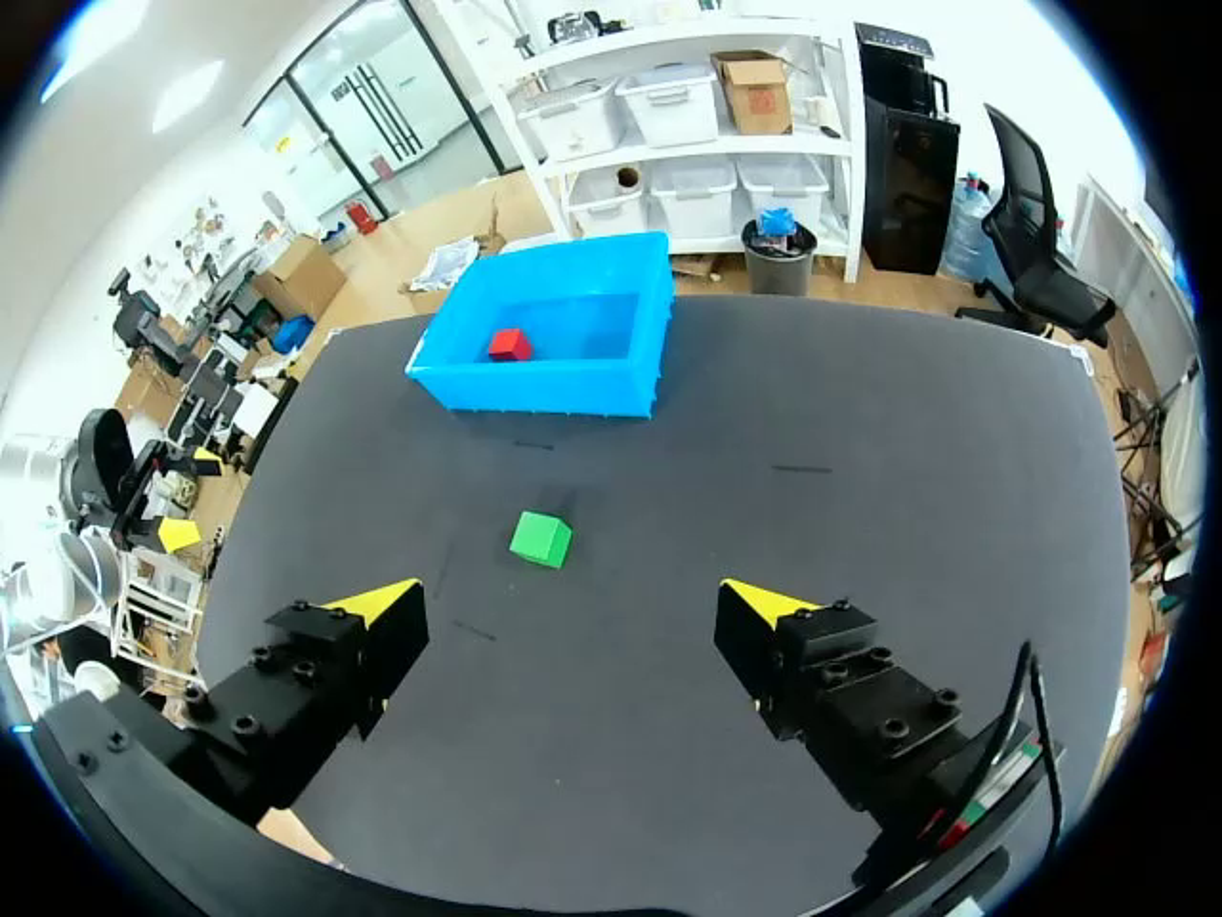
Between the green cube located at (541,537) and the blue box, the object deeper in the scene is the blue box.
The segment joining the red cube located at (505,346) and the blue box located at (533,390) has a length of 3.1 inches.
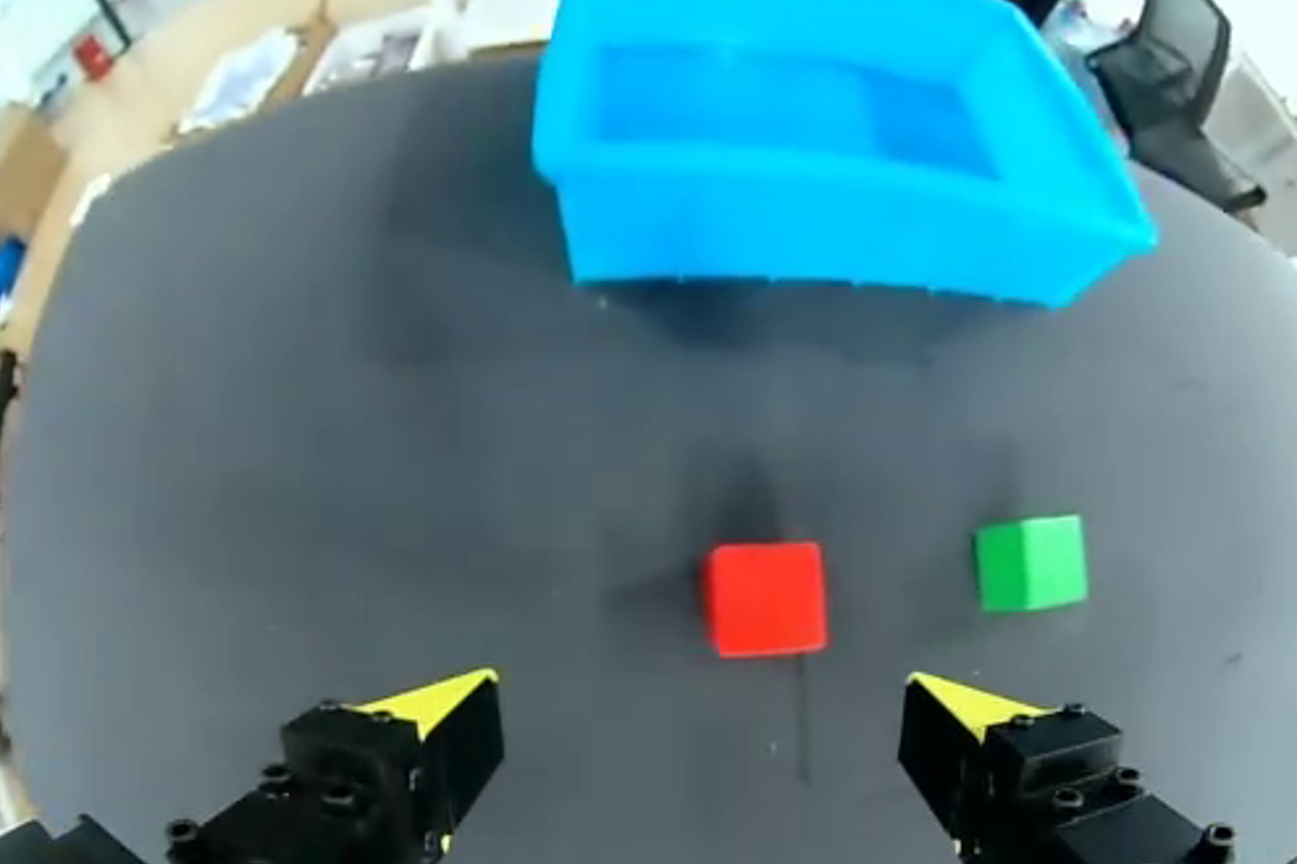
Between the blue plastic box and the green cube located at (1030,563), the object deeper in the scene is the blue plastic box.
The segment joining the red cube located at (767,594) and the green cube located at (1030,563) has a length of 3.6 inches.
